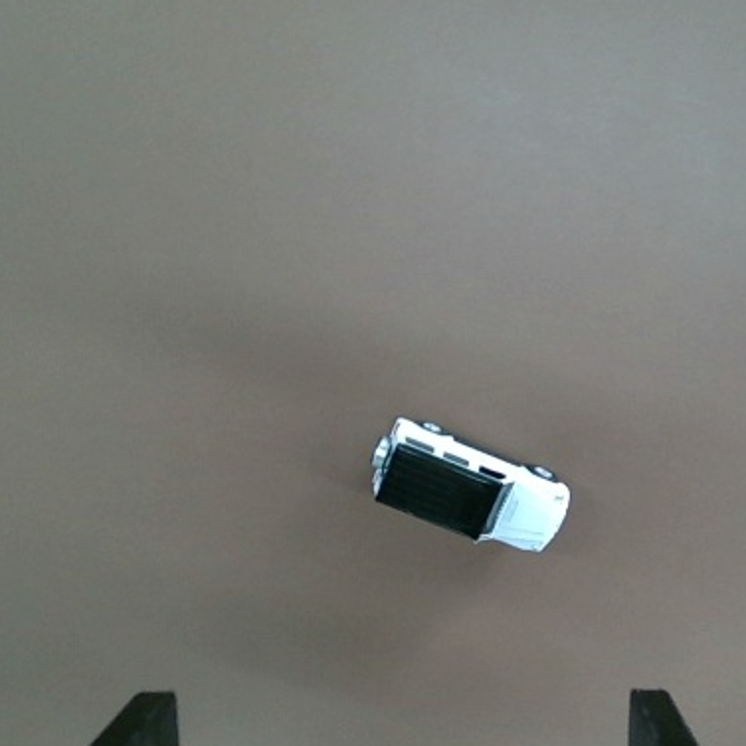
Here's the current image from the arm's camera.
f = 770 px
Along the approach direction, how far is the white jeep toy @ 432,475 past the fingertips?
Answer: 31 cm.
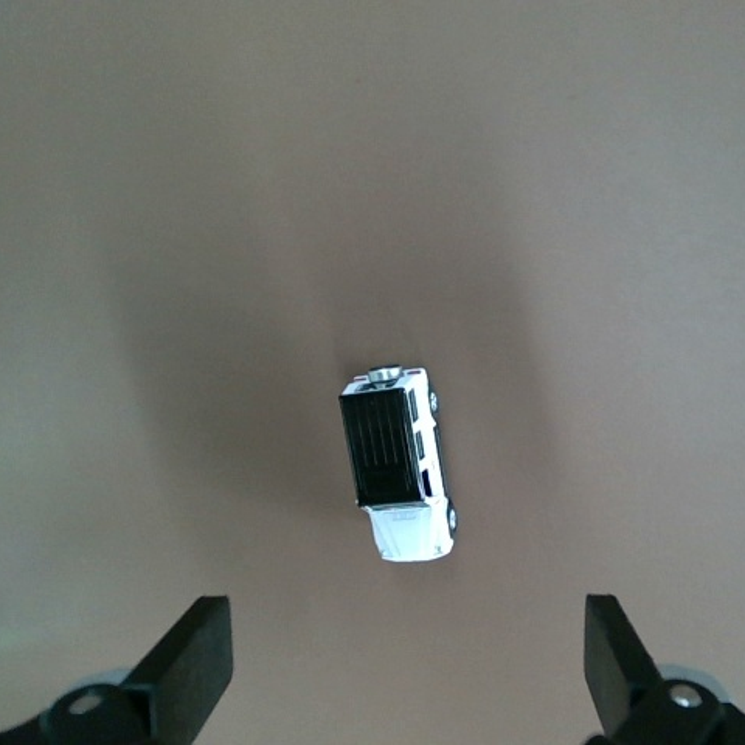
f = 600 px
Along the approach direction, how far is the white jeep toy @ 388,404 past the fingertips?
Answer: 19 cm.
